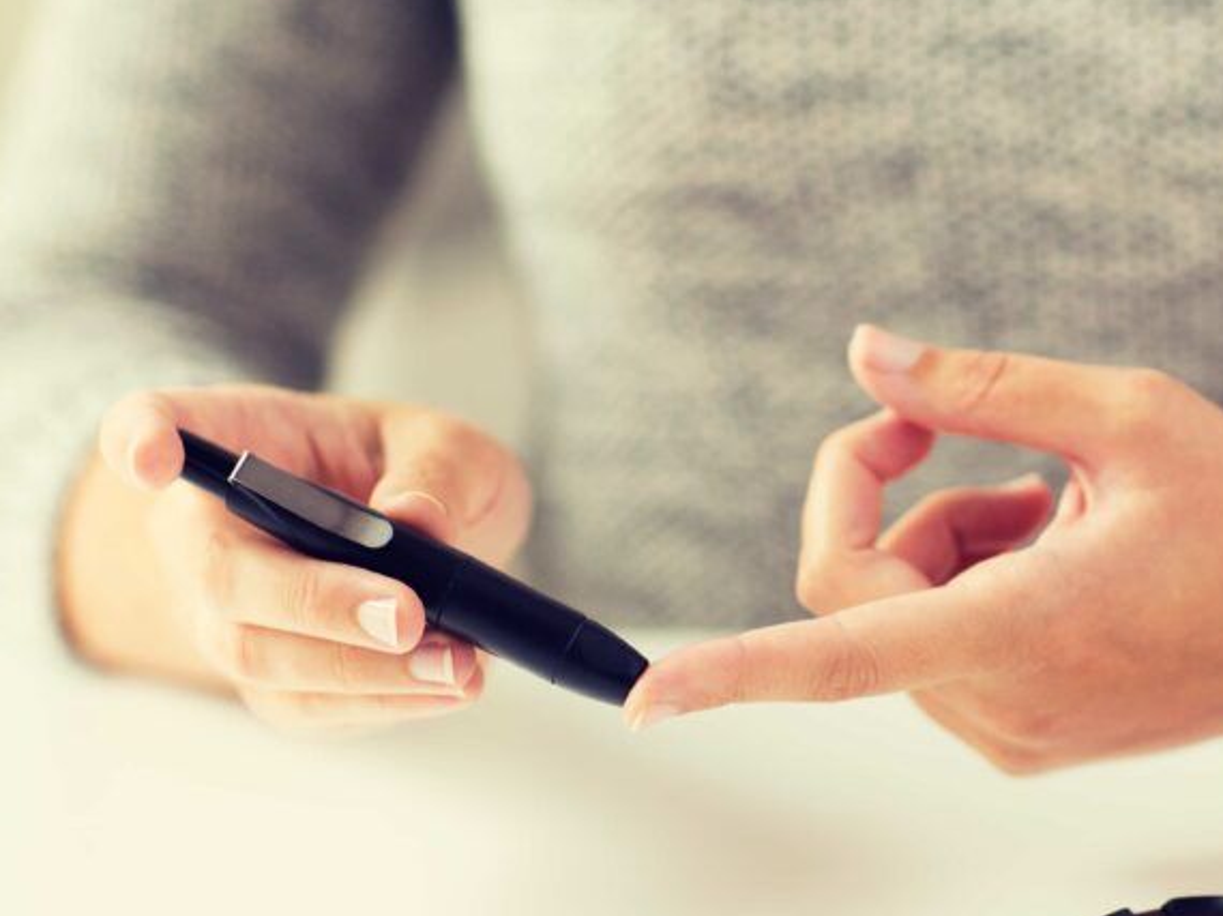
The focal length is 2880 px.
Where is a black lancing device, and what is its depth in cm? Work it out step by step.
Location: (423, 571)
Endpoints: (181, 436), (634, 683)
Size in pixels = sqrt((634 - 181)^2 + (683 - 436)^2) = 516 px
Physical size ≈ 10.4 cm
Distance from the camera = focal length * physical size / size in pixels = 2880 * 10.4 / 516 = 58.0 cm
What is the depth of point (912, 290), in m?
0.803
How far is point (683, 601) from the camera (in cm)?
86.8
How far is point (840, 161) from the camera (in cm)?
78.9
